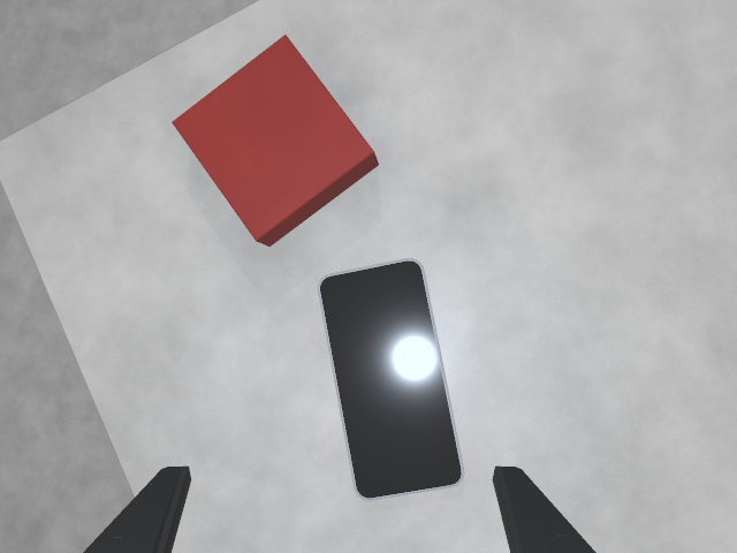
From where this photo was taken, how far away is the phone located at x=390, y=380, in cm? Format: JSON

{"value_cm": 39.6}

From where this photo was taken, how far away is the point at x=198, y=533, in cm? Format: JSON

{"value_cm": 41.2}

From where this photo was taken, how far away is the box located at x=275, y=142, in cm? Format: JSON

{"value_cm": 38.9}

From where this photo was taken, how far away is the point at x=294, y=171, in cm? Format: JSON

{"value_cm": 38.6}

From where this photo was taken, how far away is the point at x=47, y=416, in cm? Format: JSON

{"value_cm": 126.1}

